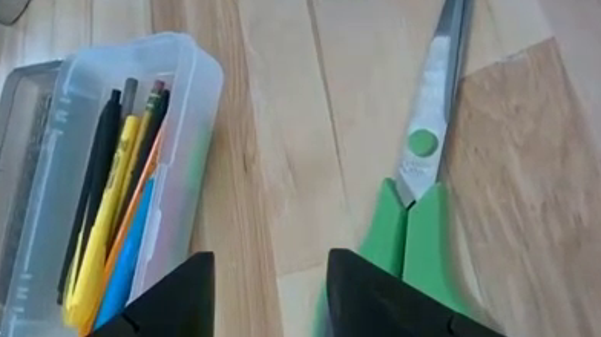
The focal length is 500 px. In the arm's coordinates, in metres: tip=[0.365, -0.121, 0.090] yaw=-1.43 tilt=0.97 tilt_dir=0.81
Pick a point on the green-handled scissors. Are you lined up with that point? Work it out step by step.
Green-handled scissors: at (407, 239)
Going straight down, the gripper lands at: (444, 311)
Gap right in the image ≈ -0.006 m
Gap up in the image ≈ 0.026 m
Image right, in the arm's axes = (cos(yaw), sin(yaw)) = (cos(-1.43), sin(-1.43)) = (0.140, -0.990)
Image up, in the arm's axes = (-sin(yaw), cos(yaw)) = (0.990, 0.140)
Move = gap right × image right + gap up × image up = -0.006 × (0.140, -0.990) + 0.026 × (0.990, 0.140) = (0.025, 0.010) m
Target = tip + move = (0.365, -0.121) + (0.025, 0.010) = (0.390, -0.111) m
Length of the move = √(0.025² + 0.010²) = 0.027 m
Lined up (within 0.02 m)? 0.027 ≥ 0.02, so no
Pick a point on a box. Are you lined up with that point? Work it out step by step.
Box: at (189, 69)
Going straight down, the gripper lands at: (444, 311)
Gap right in the image ≈ -0.099 m
Gap up in the image ≈ 0.128 m
Image right, in the arm's axes = (cos(yaw), sin(yaw)) = (cos(-1.43), sin(-1.43)) = (0.140, -0.990)
Image up, in the arm's axes = (-sin(yaw), cos(yaw)) = (0.990, 0.140)
Move = gap right × image right + gap up × image up = -0.099 × (0.140, -0.990) + 0.128 × (0.990, 0.140) = (0.113, 0.116) m
Target = tip + move = (0.365, -0.121) + (0.113, 0.116) = (0.478, -0.005) m
Length of the move = √(0.113² + 0.116²) = 0.162 m
Lined up (within 0.02 m)? 0.162 ≥ 0.02, so no
